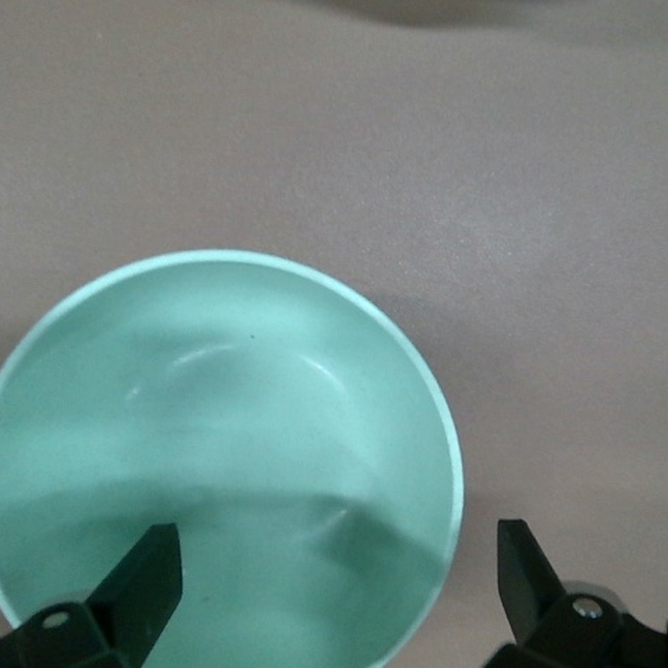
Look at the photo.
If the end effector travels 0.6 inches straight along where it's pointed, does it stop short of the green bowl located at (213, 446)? Yes
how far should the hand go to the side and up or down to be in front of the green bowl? 2 inches left, then 1 inch up
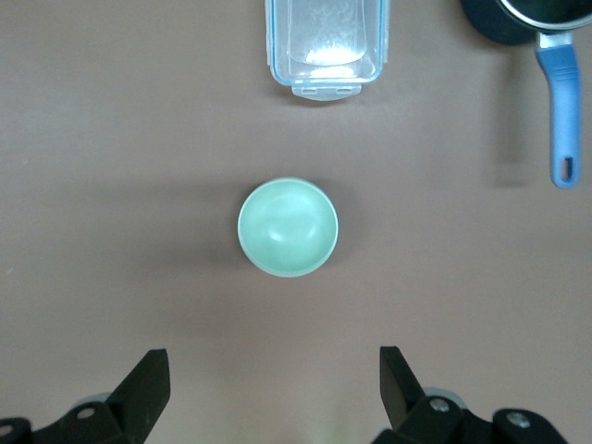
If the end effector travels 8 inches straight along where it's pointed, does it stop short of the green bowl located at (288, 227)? Yes
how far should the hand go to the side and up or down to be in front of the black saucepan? 11 inches right, then 10 inches up
